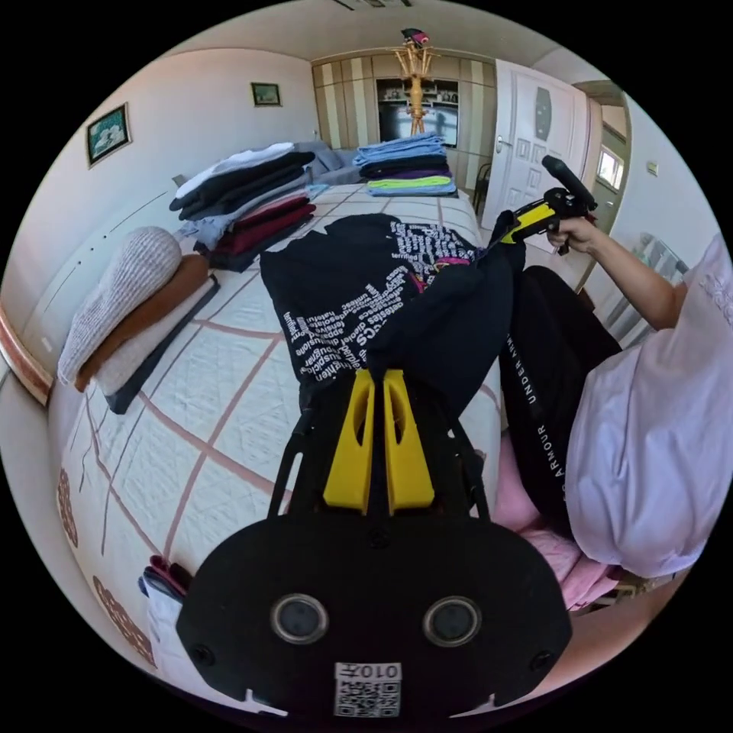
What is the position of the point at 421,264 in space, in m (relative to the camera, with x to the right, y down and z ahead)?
(0.118, -0.250, 0.447)

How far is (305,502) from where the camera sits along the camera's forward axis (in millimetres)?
60

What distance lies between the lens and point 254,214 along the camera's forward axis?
49.4 centimetres

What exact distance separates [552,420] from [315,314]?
500 millimetres

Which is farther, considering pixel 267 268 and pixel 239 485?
pixel 267 268

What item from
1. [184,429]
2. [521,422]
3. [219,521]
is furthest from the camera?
[521,422]

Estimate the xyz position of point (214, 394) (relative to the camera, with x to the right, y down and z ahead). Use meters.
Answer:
(-0.275, 0.036, 0.321)

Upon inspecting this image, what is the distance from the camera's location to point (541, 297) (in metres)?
0.44

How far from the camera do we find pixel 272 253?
53.4cm

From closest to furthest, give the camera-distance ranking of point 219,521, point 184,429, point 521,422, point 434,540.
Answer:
point 434,540, point 219,521, point 184,429, point 521,422

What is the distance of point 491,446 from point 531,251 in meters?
3.10

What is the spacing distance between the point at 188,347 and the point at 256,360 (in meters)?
0.23

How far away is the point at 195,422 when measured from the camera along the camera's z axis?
294mm

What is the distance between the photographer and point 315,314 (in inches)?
15.11

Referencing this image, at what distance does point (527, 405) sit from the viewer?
37.9 cm

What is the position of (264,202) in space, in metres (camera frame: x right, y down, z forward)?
(-0.324, -0.527, 0.489)

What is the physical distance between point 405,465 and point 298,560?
0.150ft

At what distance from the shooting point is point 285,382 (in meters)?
0.32

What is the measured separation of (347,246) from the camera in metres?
0.49

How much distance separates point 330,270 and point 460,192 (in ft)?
3.90

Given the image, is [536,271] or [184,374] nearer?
[184,374]

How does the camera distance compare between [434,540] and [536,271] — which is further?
[536,271]

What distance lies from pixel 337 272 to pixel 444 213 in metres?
0.66
